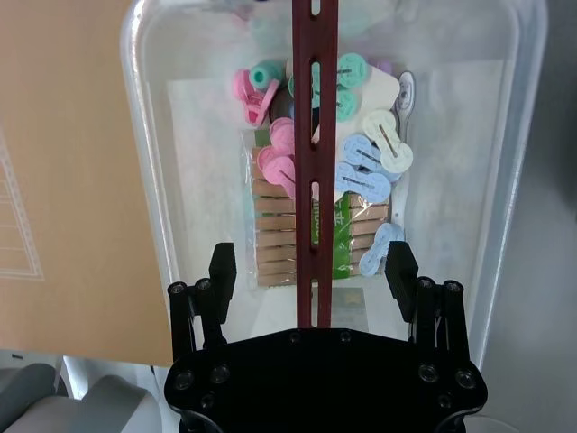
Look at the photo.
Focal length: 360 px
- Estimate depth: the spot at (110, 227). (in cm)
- About 43.4 centimetres.
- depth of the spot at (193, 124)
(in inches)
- About 12.1 inches.
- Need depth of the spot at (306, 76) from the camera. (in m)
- About 0.141 metres.
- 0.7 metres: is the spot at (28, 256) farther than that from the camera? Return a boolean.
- False
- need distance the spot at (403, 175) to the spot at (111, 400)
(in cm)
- About 54.3 centimetres.
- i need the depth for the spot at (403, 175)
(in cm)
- About 30.8 centimetres.
